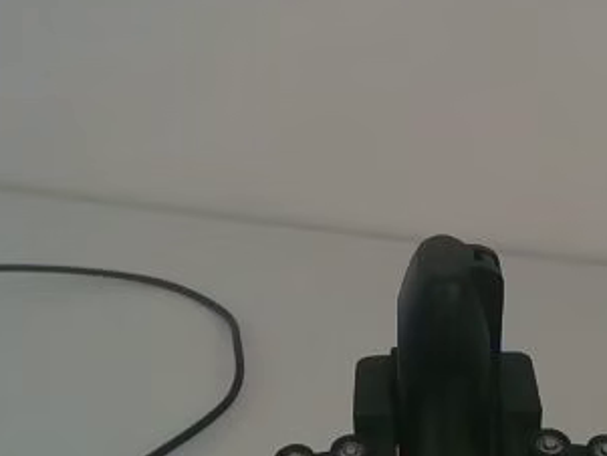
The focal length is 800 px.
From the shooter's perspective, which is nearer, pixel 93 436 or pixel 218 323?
pixel 93 436

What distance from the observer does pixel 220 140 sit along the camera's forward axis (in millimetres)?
600

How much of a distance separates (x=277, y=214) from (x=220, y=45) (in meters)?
0.132

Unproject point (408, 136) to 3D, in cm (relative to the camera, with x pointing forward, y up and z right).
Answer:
(55.3, 6.4, 7.4)

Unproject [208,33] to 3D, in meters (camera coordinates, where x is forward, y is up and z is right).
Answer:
(0.562, 0.134, -0.064)

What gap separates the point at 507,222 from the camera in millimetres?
563

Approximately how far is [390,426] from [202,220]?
0.435 metres

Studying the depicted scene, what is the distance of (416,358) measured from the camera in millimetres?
156

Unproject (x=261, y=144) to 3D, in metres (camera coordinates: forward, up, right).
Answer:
(0.591, 0.061, -0.029)

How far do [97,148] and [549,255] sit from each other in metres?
0.351

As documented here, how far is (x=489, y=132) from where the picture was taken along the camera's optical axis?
0.534 m

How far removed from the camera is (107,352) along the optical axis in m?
0.444

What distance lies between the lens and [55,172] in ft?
2.159

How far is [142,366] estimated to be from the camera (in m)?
0.433

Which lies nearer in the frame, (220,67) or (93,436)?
(93,436)

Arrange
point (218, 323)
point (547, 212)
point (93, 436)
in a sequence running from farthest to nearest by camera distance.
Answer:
1. point (547, 212)
2. point (218, 323)
3. point (93, 436)

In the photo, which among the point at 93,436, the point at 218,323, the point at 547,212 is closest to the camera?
the point at 93,436

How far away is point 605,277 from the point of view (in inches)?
19.41

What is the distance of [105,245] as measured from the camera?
0.557 metres

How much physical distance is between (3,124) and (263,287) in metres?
0.280

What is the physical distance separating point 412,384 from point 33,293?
385mm

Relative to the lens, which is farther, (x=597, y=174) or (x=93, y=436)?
(x=597, y=174)

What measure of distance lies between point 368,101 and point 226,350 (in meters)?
0.206
